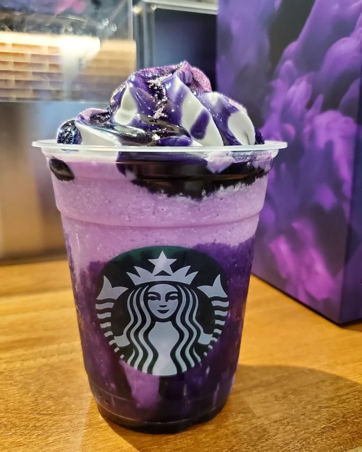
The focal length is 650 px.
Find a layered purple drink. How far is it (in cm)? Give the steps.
Position in the image: (159, 243)
Opposite edges: (159, 432), (162, 69)
Size in pixels = sqrt((162 - 159)^2 + (432 - 69)^2) = 363 px
True size ≈ 14.0 cm
Distance from the camera = focal length * true size / size in pixels = 650 * 14.0 / 363 = 25.1 cm
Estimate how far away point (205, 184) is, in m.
0.239
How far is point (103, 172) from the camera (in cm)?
23.7
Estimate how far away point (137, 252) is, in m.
0.243
